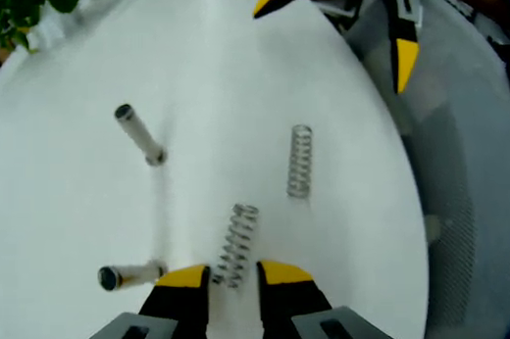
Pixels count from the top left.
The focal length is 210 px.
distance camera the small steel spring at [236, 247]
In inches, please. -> around 5 in
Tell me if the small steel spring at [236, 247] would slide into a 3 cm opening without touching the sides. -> yes
